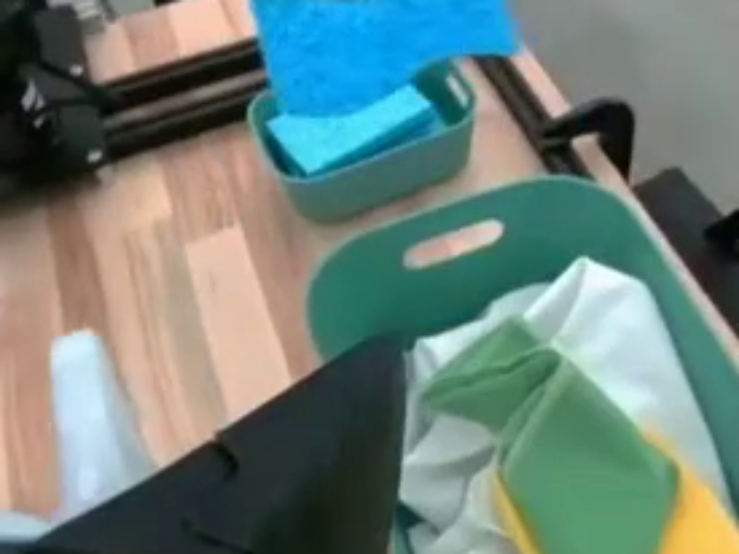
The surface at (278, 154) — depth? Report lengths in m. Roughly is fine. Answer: 0.64
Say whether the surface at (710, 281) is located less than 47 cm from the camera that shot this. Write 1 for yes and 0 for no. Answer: 0
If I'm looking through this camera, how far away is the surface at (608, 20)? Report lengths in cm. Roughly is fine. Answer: 202
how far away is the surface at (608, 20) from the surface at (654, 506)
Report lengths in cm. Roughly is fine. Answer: 183
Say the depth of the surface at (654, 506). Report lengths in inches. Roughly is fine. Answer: 16
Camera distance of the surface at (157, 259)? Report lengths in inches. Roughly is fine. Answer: 26
